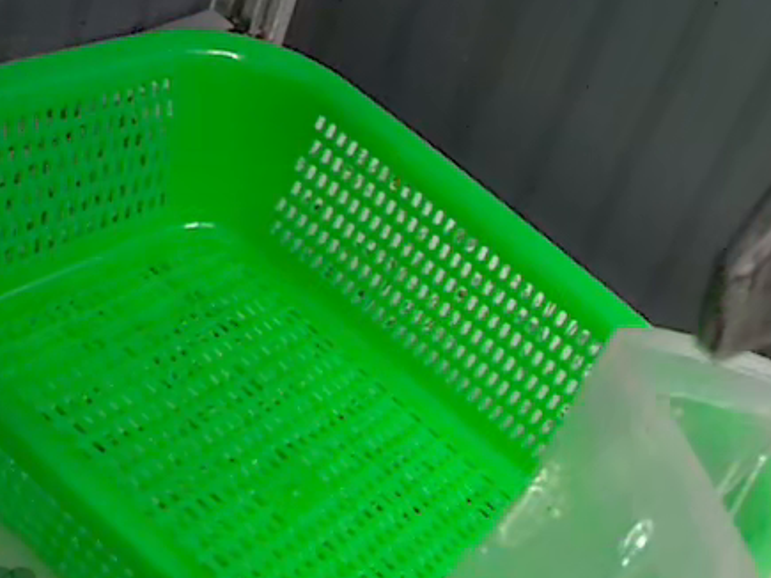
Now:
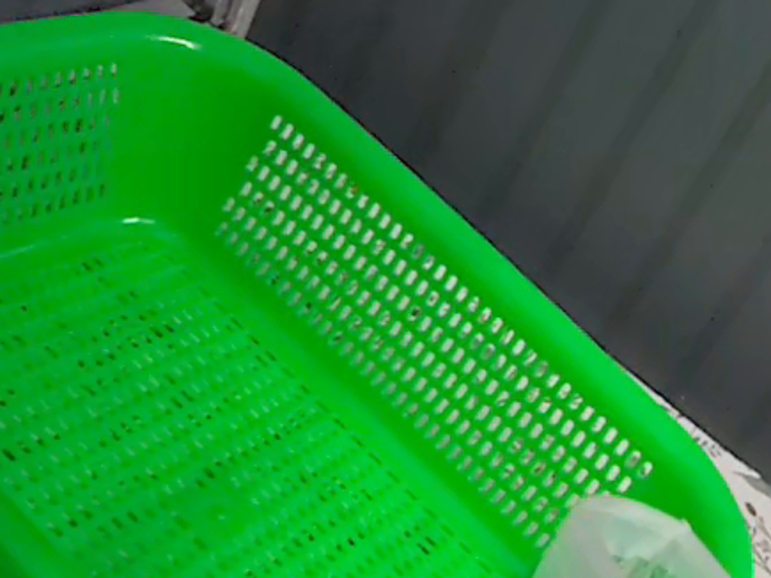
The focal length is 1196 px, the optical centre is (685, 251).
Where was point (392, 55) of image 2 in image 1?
[423, 51]
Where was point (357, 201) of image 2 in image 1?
[400, 191]
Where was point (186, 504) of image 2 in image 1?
[263, 483]
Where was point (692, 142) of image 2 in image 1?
[715, 113]
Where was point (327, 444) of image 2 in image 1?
[387, 421]
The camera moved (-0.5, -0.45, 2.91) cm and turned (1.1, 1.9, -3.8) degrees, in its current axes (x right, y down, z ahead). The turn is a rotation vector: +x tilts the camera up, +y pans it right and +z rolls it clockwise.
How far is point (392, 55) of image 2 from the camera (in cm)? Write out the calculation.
In image 1: (423, 51)
Lens distortion: small, but non-square pixels can throw off triangulation
Depth ≈ 78.9 cm
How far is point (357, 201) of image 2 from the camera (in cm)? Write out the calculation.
In image 1: (400, 191)
Lens distortion: small
Corrected for the turn = (400, 191) rotated by (-1.1, -1.9, 3.8) degrees = (362, 193)
Disparity in y = 193 - 201 = -8 px, too small to triangulate
Depth ≈ 57.3 cm
